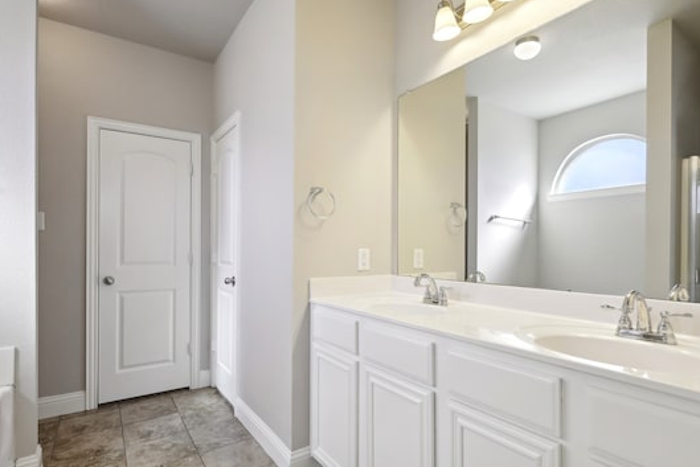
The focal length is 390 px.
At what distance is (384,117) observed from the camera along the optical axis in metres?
2.31

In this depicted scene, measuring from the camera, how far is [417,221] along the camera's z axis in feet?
7.14

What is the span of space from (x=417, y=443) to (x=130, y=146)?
2.92 meters

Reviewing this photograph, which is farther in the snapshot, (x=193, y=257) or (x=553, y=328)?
(x=193, y=257)

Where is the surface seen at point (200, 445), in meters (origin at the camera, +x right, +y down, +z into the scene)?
(-0.86, 1.24, 2.27)

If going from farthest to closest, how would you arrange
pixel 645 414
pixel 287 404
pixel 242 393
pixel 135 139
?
pixel 135 139 > pixel 242 393 > pixel 287 404 > pixel 645 414

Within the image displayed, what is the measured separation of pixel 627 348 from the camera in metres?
1.07

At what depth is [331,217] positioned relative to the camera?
2082mm

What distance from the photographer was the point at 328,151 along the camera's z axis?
209cm

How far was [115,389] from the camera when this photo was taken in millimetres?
2932

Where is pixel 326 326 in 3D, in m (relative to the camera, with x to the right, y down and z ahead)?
(-0.11, 0.44, 1.84)

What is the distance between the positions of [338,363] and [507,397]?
0.89 metres

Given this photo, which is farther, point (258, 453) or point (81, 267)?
point (81, 267)

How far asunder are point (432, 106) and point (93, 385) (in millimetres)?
2974

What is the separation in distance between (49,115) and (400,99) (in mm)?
2390

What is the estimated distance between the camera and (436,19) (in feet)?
6.33

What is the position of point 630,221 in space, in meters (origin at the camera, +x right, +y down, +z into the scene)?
(0.99, -0.04, 1.30)

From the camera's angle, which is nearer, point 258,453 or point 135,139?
point 258,453

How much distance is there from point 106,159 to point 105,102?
0.42 m

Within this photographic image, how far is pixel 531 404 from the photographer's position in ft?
3.12

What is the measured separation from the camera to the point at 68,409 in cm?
277

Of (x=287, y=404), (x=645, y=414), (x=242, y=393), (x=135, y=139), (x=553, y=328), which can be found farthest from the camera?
(x=135, y=139)

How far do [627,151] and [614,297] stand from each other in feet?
1.68
